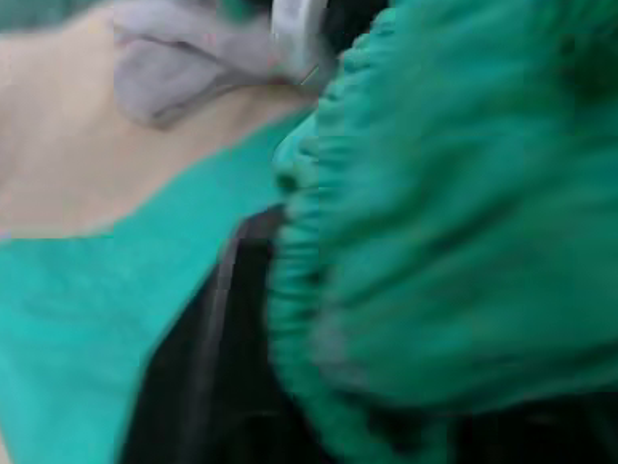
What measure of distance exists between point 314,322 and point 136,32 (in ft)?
0.79

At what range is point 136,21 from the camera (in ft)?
0.87

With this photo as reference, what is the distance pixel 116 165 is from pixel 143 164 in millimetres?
13

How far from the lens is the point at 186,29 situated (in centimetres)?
24.6

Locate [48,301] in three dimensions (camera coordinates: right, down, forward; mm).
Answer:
(-71, 19, 172)

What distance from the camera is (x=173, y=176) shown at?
21.5cm

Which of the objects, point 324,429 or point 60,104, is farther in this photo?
point 60,104

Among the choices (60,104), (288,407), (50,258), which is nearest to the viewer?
(288,407)

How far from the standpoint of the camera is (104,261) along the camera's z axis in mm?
184

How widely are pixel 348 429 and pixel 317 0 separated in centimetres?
11.9

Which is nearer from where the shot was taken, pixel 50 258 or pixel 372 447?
pixel 372 447

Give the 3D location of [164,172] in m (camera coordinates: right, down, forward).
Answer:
(-0.051, -0.021, 0.222)

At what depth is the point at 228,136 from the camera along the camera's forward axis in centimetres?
22.5

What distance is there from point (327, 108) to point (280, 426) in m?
0.03

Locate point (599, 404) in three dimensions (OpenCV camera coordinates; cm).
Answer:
(2.7, 1.6, 5.9)

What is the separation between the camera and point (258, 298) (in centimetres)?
6.4

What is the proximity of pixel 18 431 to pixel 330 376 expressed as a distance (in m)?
0.11

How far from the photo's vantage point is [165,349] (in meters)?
0.06

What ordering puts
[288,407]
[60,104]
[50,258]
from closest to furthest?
[288,407] → [50,258] → [60,104]

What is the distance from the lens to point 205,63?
24.5 cm

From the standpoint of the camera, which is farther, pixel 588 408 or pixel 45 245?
pixel 45 245

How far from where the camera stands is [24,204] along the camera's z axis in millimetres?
235
